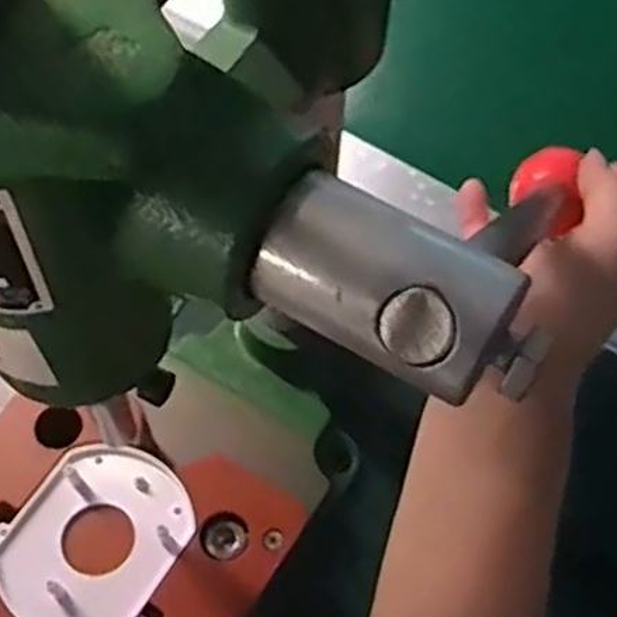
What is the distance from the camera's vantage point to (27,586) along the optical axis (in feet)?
0.959

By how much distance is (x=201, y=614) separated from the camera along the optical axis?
289 mm

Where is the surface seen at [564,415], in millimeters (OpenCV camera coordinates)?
(84, 35, 282)

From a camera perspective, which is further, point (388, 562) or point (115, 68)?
point (388, 562)

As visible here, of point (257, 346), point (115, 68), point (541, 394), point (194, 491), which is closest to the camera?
point (115, 68)

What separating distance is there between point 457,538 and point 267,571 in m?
0.067

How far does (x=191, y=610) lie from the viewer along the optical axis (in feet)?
0.950

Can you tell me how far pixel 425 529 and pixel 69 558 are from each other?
0.413ft

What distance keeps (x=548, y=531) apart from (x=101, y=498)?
6.18 inches

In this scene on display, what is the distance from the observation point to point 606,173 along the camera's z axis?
12.48 inches

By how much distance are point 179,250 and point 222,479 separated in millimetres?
180

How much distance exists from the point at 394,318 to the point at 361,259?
11 millimetres

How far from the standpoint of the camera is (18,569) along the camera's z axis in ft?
0.969

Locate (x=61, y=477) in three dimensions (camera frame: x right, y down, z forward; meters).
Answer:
(-0.091, 0.062, 0.312)

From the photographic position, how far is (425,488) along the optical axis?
11.69 inches

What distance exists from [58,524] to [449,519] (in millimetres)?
139

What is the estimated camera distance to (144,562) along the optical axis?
29.7 centimetres

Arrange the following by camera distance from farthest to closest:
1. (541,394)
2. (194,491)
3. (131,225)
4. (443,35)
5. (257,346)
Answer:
(443,35)
(257,346)
(194,491)
(541,394)
(131,225)

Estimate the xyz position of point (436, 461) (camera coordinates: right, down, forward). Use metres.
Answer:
(0.045, 0.054, 0.298)

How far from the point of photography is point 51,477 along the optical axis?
0.311 metres

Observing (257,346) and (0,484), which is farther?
(257,346)

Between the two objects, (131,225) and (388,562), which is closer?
(131,225)

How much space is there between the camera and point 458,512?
0.284 meters
